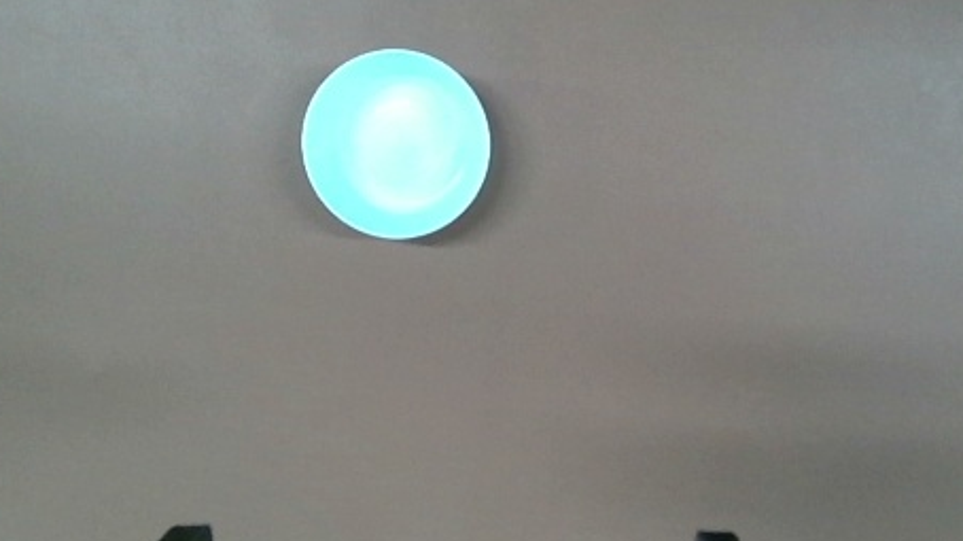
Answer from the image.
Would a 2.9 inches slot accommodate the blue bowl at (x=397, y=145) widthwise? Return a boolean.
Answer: False
